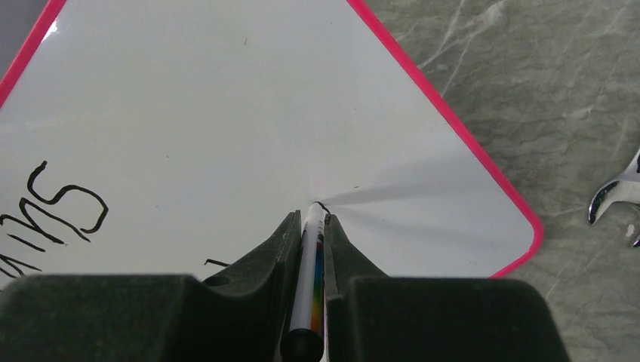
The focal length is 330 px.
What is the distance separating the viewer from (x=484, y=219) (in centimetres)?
20.4

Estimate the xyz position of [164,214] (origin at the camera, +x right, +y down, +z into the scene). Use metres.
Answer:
(-0.102, 0.022, 0.207)

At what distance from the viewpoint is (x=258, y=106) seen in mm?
174

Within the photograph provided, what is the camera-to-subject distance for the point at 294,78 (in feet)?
0.549

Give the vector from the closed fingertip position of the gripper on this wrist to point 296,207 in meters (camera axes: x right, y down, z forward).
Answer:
(-0.013, -0.002, 0.053)

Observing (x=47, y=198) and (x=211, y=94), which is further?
(x=47, y=198)

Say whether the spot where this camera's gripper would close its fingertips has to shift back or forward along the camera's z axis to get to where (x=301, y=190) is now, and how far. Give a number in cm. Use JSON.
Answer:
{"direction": "forward", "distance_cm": 4.7}

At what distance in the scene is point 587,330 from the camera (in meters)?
0.216

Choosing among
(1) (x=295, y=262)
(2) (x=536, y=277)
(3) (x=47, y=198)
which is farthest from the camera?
(2) (x=536, y=277)

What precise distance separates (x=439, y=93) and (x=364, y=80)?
13.5 cm

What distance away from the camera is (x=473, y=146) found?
18.1 cm

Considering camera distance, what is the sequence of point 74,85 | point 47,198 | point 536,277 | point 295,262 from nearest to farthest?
point 295,262
point 74,85
point 47,198
point 536,277

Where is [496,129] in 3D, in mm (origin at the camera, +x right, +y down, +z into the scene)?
(133, -39, 253)

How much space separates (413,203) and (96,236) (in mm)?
208

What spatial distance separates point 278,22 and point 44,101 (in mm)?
136

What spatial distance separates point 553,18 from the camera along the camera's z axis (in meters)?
0.241

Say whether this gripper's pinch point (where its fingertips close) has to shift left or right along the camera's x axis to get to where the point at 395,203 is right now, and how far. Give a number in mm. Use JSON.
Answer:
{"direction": "right", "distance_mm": 48}

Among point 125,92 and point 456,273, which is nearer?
point 125,92

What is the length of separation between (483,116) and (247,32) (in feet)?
0.631

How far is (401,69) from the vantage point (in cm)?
16.3

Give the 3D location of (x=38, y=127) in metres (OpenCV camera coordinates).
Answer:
(-0.162, -0.030, 0.183)

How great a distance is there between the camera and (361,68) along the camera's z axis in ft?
0.538

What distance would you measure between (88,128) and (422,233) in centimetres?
20.7

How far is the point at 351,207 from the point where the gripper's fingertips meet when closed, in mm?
56

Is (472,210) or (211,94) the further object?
(472,210)

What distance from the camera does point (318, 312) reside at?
0.263 feet

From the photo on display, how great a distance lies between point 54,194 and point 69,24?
0.344 ft
